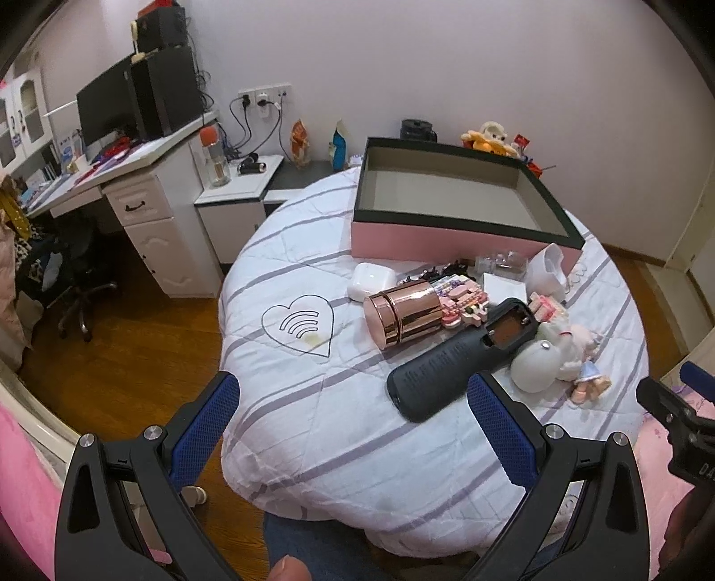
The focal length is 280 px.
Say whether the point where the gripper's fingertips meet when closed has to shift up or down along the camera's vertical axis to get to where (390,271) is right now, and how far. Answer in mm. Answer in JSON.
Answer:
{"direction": "up", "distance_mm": 57}

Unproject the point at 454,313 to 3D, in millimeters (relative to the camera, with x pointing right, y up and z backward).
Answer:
(86, -16, -217)

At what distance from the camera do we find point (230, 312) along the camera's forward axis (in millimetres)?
252

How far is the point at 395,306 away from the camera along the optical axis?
0.203 metres

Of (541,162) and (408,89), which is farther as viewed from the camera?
(541,162)

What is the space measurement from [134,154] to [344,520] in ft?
3.761

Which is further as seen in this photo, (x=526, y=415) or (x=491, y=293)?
(x=491, y=293)

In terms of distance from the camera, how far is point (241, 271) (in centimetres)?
28.5

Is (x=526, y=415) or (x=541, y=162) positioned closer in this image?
(x=526, y=415)

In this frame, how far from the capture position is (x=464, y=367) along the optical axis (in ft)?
0.635

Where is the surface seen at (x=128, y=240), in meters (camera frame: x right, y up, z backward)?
(-1.667, 0.398, -1.540)

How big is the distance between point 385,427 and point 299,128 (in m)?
1.156

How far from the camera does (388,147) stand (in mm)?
408

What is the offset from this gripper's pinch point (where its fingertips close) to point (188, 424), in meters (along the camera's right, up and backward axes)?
(-0.052, -0.007, 0.060)

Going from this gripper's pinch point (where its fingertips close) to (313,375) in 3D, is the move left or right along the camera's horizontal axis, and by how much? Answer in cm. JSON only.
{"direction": "left", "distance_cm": 2.9}

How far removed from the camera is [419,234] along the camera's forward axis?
266mm

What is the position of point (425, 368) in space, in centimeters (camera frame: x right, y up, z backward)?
(5.6, -5.7, -19.7)

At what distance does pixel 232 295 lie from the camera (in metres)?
0.266

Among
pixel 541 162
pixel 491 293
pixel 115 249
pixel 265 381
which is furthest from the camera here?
pixel 115 249

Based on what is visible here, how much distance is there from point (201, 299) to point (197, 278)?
15.5cm

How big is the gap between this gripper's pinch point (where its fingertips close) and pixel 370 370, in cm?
8.4

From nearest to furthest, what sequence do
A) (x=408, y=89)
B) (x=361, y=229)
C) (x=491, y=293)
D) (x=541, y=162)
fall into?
1. (x=491, y=293)
2. (x=361, y=229)
3. (x=408, y=89)
4. (x=541, y=162)

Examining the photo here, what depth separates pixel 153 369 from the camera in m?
0.942

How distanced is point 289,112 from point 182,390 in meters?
1.251

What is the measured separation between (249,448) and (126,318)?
145.5 centimetres

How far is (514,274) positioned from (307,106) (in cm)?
113.7

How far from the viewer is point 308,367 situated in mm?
211
